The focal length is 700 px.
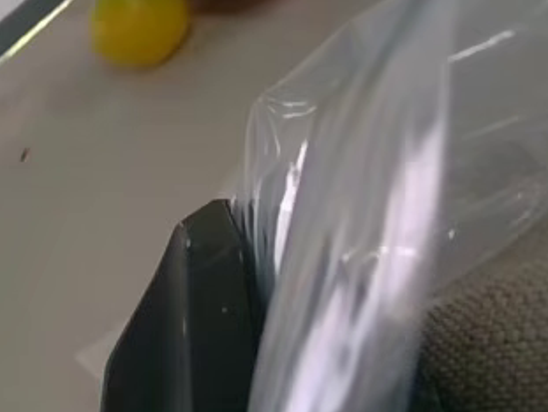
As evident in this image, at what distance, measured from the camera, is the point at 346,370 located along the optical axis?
0.253 feet

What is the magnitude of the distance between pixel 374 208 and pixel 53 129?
1.010ft

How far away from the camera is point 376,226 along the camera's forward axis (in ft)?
0.280

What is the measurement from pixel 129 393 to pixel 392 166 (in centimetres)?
4.4

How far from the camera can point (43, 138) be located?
1.184 feet

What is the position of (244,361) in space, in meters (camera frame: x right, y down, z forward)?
(-0.003, 0.017, 0.075)

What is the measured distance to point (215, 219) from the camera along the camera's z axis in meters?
0.088

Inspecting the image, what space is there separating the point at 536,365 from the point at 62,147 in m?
0.304

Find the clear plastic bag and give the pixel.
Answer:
[462, 118]

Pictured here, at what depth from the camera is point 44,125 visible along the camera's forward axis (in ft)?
1.216

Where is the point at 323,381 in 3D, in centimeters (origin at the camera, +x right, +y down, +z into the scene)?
(0.5, 1.9, 7.6)

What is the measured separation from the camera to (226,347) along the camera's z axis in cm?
7.5

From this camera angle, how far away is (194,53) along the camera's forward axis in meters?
0.359

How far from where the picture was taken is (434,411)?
7.6cm

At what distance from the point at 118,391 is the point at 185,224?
0.024 metres
